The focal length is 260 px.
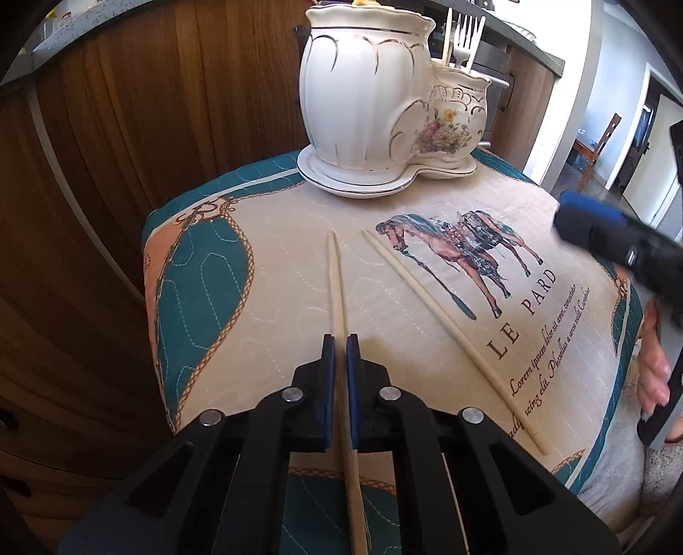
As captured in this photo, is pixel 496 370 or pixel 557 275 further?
pixel 557 275

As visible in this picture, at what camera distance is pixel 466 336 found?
5.44 inches

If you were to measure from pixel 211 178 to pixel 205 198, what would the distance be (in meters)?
0.264

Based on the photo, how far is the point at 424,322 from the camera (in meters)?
0.144

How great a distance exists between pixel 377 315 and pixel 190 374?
0.353 ft

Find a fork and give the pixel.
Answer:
(466, 34)

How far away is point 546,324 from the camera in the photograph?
0.142 metres

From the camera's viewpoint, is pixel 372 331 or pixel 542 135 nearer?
pixel 372 331

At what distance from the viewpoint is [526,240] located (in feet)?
0.628

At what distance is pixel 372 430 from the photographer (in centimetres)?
6.7

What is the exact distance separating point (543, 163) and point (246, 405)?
132.3 centimetres

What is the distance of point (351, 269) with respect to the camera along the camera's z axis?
0.165m

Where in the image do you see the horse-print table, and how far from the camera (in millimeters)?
(278, 264), 163 millimeters

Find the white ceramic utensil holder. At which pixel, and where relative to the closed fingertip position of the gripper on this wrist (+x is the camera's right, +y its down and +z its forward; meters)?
[383, 98], offset (0.027, -0.141, -0.005)

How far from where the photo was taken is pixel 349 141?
15.5 cm

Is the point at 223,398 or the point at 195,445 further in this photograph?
the point at 223,398

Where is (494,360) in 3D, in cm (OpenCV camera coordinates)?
(9.1, 4.7, 12.9)

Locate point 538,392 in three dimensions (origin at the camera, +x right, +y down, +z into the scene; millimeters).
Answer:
(121, 68, 114)

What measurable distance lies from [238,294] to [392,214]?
0.129 m

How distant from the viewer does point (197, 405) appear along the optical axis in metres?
0.105
